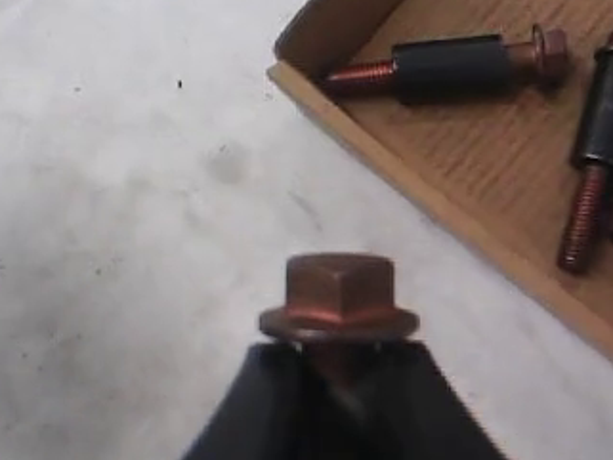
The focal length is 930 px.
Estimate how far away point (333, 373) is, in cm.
10.7
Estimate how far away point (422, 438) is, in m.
0.091
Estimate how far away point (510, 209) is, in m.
0.282
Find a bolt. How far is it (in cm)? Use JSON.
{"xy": [463, 67], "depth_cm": 27.5}
